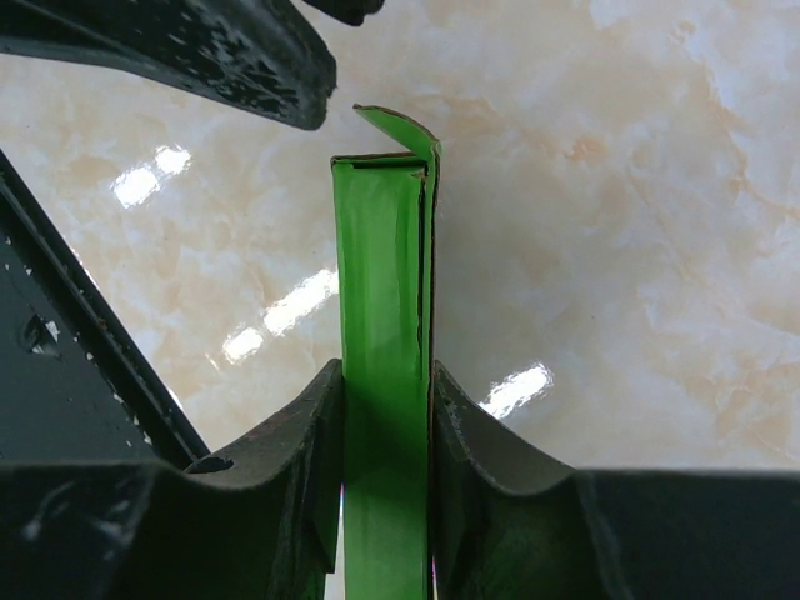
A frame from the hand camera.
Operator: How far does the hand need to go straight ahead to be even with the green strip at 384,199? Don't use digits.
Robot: fourteen millimetres
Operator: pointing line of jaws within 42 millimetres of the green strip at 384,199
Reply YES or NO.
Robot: NO
